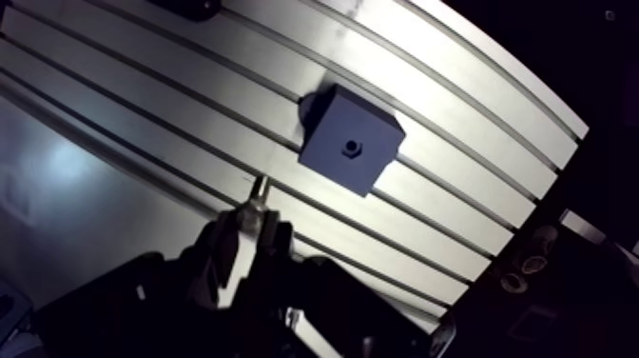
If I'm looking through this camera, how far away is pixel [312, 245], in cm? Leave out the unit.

46.3

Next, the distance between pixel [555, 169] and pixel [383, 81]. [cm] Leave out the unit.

26.2

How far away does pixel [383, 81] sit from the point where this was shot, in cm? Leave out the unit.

37.0

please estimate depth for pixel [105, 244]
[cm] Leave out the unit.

46.6

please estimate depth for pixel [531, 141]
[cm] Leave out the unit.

38.4

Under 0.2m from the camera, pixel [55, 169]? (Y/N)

N

